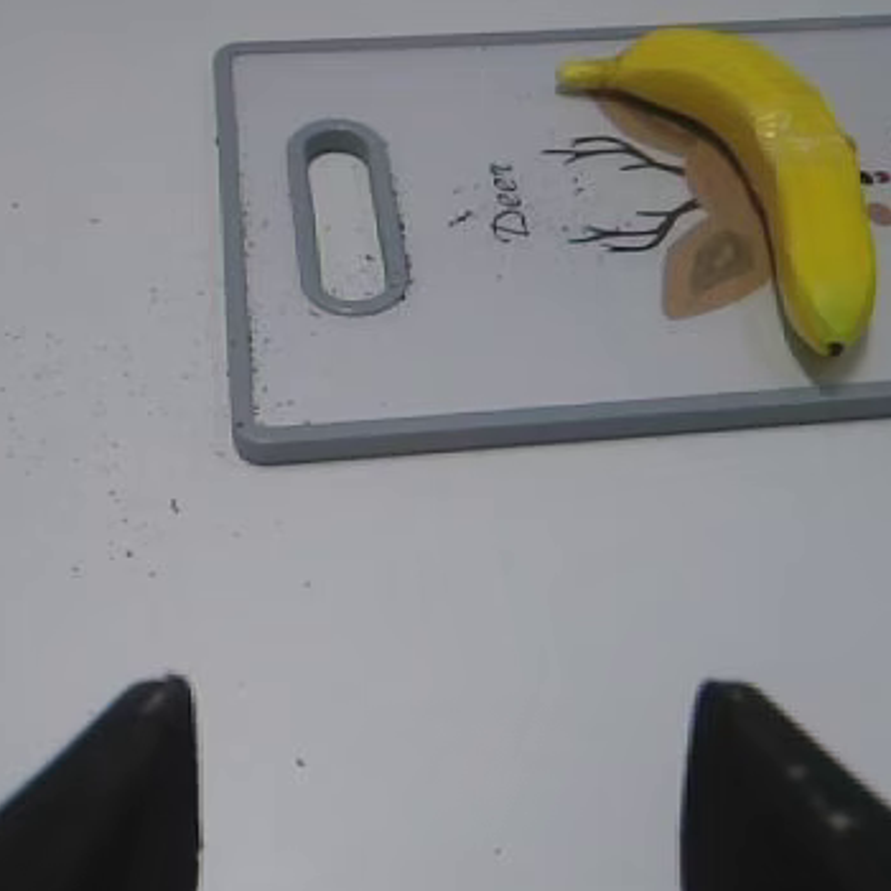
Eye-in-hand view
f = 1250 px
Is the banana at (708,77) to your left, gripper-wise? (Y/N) N
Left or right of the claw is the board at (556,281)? right
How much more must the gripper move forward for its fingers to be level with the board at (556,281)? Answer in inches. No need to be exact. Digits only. 14
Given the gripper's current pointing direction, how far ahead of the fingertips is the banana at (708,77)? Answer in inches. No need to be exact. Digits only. 16
